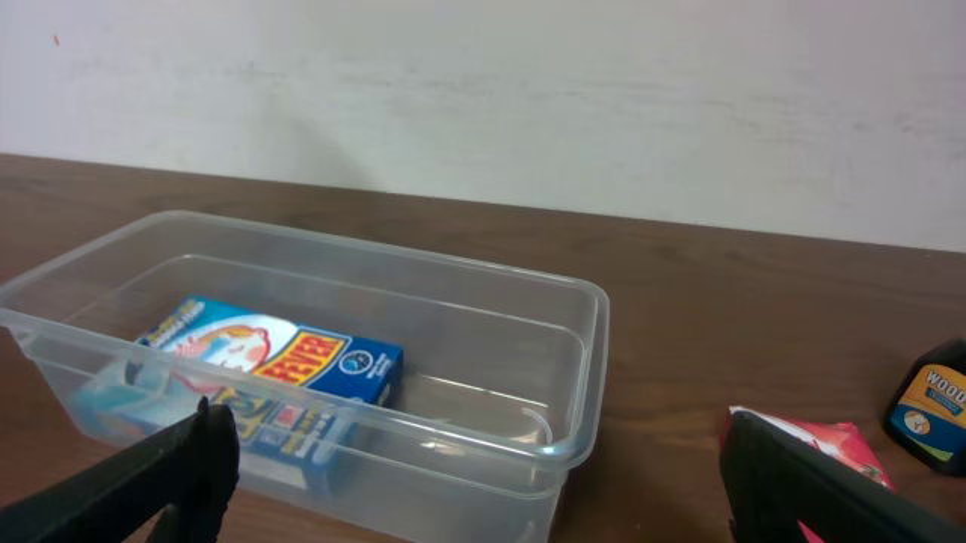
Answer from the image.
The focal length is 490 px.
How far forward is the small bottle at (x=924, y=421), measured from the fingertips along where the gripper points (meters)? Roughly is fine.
0.16m
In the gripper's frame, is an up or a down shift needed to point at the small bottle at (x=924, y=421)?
Down
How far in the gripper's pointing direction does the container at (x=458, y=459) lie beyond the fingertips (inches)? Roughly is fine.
3in
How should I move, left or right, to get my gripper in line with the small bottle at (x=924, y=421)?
Right
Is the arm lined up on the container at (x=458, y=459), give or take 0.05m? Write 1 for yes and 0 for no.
0
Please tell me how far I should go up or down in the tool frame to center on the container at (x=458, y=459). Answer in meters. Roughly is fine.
0.08m down
